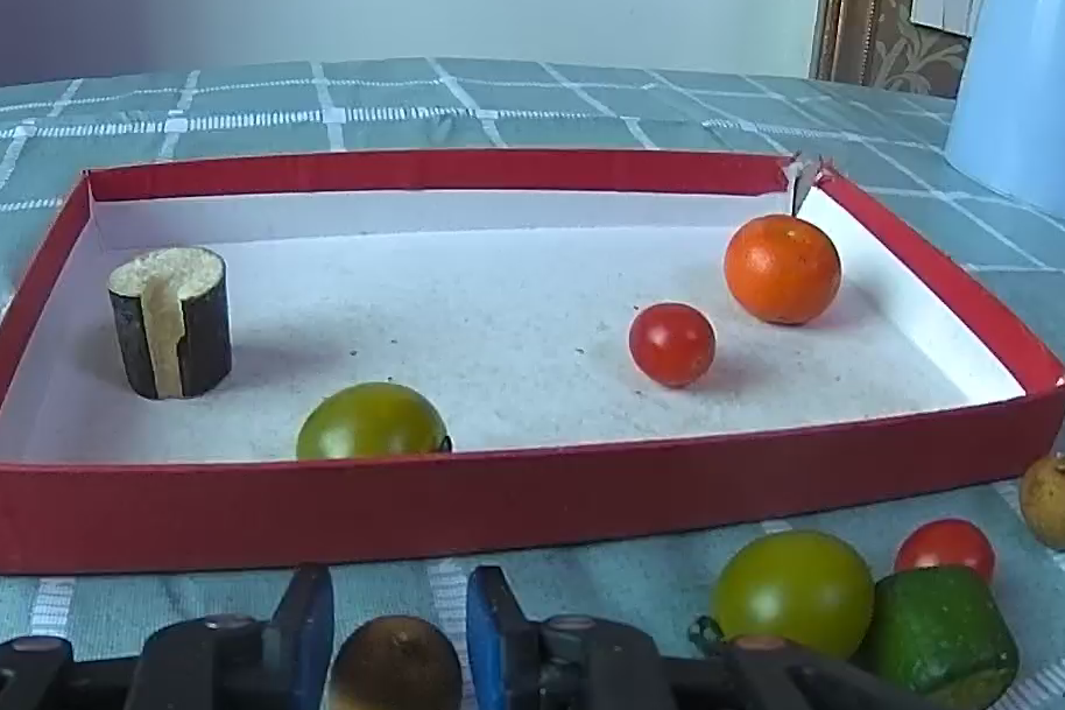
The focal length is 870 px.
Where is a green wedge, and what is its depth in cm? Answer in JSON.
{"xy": [943, 638], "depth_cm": 14.5}
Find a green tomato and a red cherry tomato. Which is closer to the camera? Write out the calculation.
Green tomato: pixel (372, 424), depth ≈ 19.0 cm
Red cherry tomato: pixel (672, 343), depth ≈ 25.2 cm
Comparison: 19.0 < 25.2
Closer: green tomato
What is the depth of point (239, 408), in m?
0.243
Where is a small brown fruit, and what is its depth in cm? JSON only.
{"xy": [395, 687], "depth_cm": 13.6}
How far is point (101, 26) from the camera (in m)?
1.130
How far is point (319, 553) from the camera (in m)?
0.190
